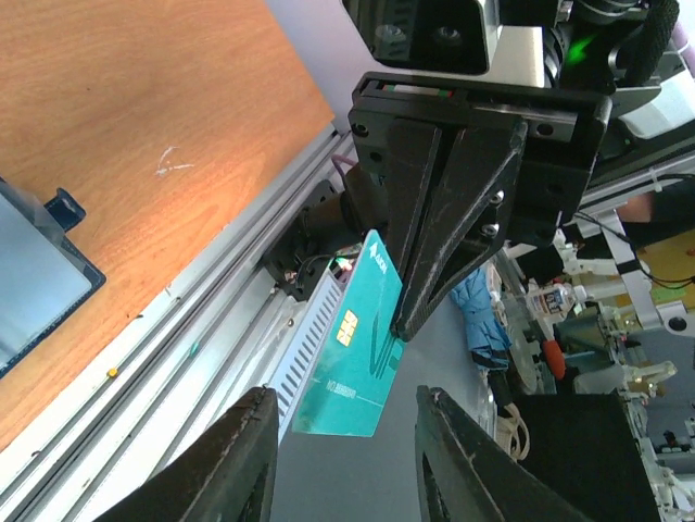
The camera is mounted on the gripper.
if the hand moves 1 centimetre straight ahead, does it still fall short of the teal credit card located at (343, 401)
Yep.
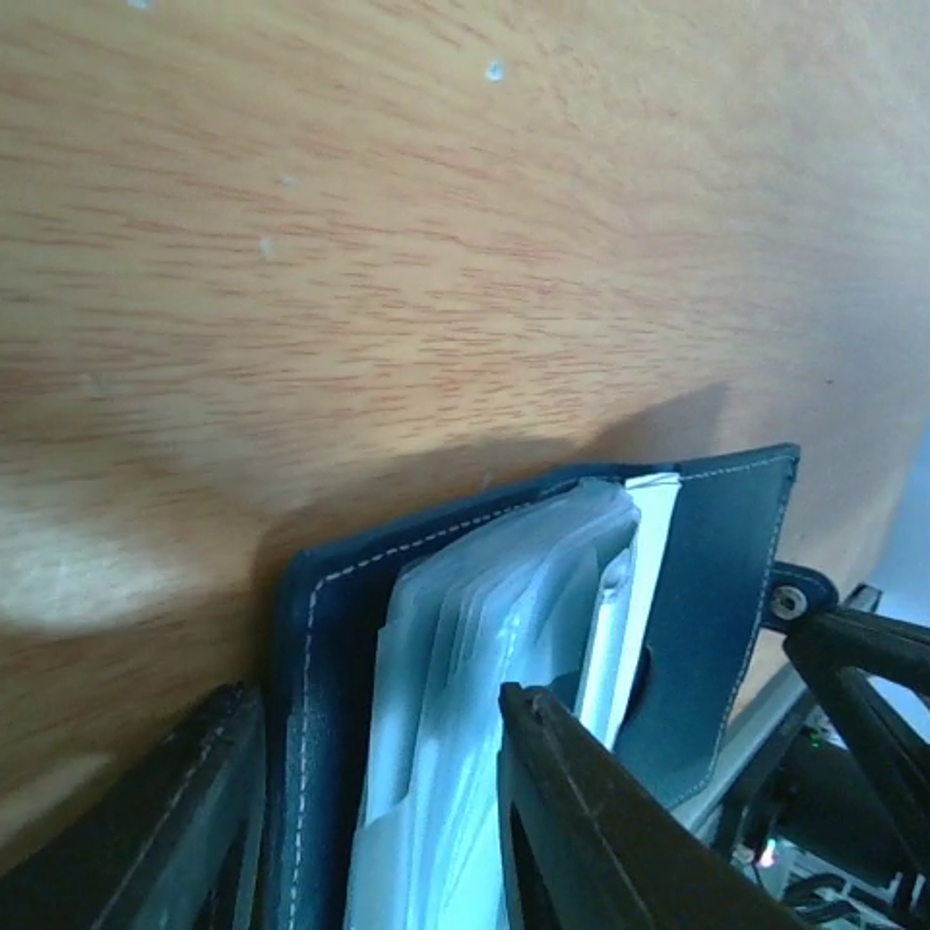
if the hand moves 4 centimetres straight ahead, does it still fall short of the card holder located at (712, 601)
Yep.
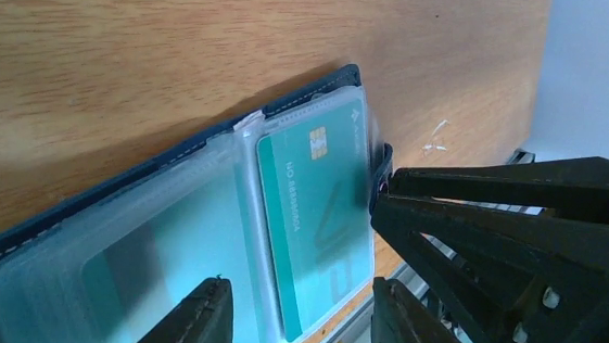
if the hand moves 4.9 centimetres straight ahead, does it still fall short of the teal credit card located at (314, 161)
Yep.
